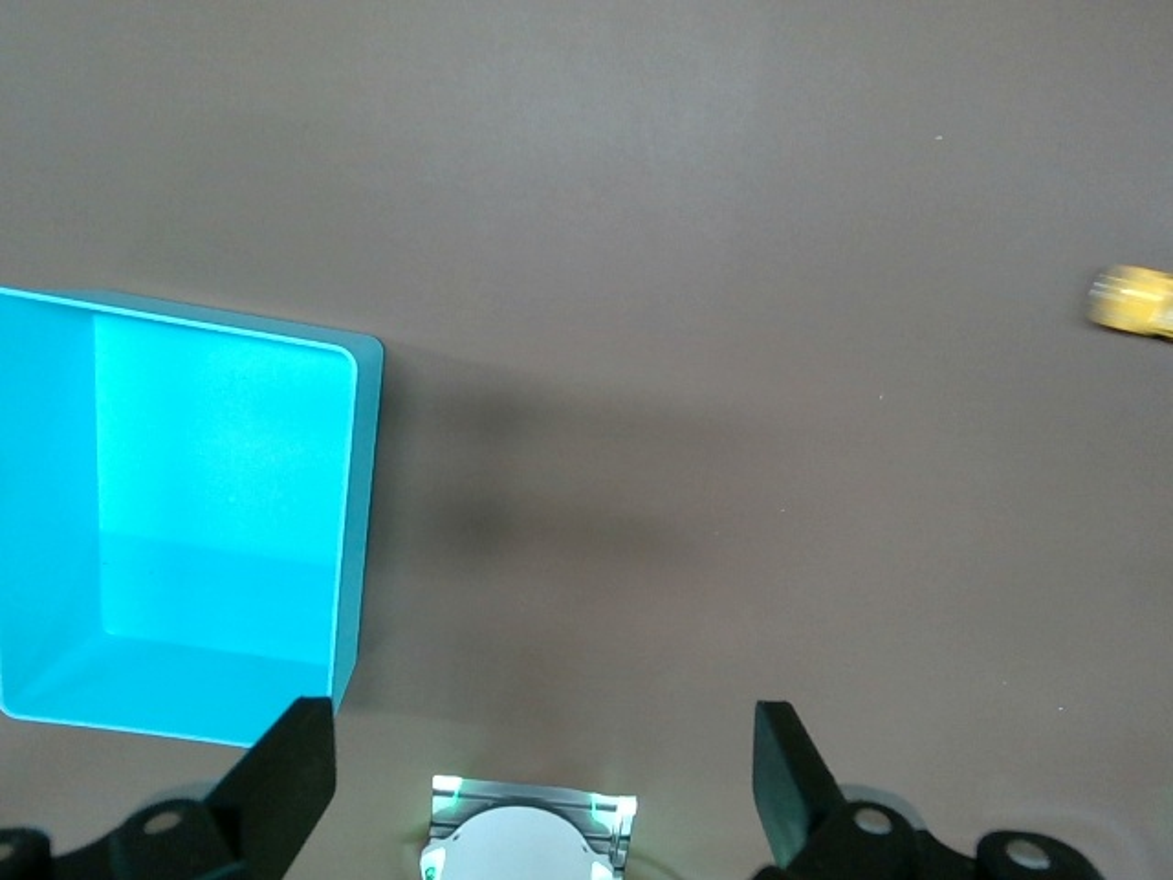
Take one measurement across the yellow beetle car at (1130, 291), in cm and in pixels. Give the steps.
Real span ~ 4.9 cm
Edges: (1130, 266), (1130, 330)
Apparent span = 330 - 266 = 64 px
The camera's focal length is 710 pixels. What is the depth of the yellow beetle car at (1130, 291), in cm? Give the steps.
Distance = focal length * real span / apparent span = 710 * 4.9 / 64 = 54.4 cm
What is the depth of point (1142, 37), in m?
0.498
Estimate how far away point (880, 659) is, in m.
0.636
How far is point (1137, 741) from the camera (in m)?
0.666
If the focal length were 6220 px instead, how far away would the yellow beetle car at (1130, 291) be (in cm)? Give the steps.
Distance = focal length * real span / apparent span = 6220 * 4.9 / 64 = 476.2 cm
